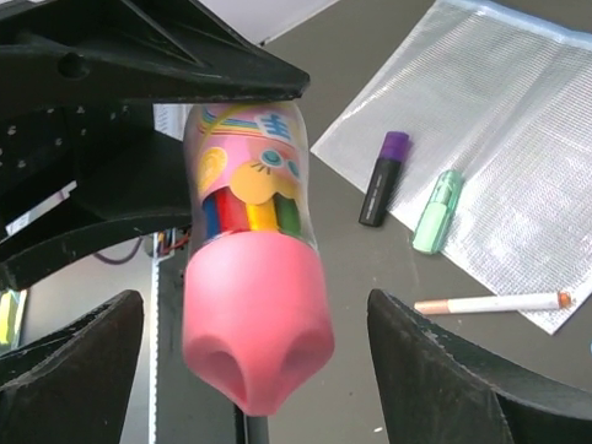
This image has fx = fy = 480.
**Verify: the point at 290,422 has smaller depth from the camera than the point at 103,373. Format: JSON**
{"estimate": false}

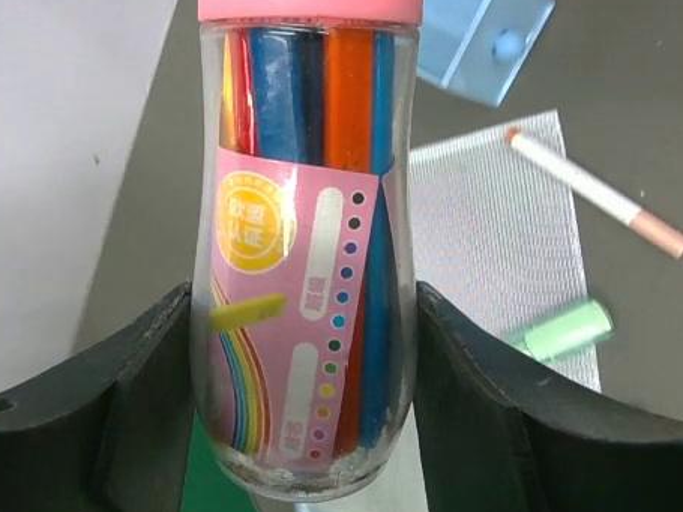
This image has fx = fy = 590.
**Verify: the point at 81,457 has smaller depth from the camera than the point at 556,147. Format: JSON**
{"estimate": true}

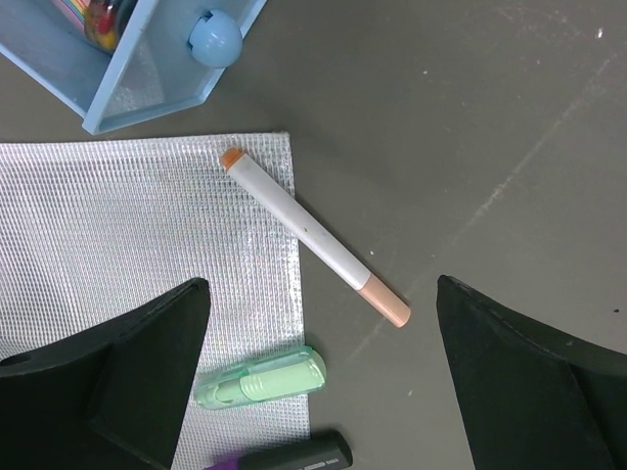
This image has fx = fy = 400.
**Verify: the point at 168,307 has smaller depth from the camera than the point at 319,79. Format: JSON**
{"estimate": true}

